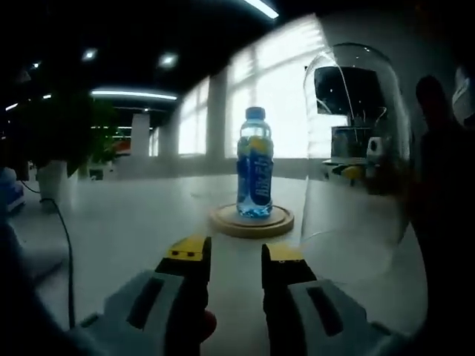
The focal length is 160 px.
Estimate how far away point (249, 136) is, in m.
0.273
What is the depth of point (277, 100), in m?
1.667
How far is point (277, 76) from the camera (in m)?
1.614
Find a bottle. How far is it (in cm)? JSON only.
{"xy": [254, 163], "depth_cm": 27.2}
